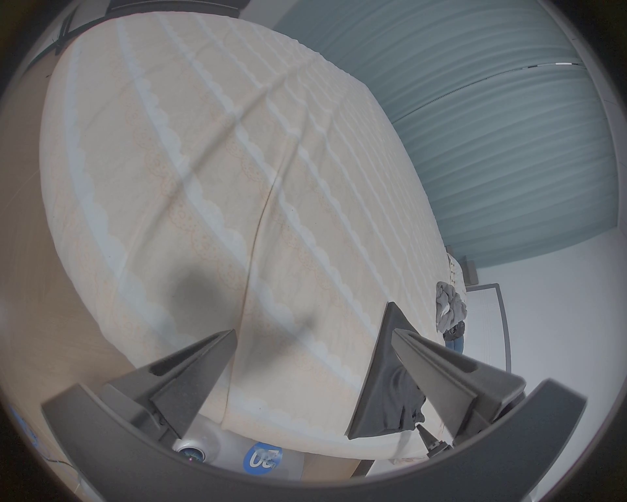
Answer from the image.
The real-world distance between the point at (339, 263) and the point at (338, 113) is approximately 34.7 cm.
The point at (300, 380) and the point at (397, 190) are 52.9 cm apart.
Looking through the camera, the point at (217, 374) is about 6.8 cm away.
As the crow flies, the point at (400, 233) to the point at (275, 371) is 39.4 cm.
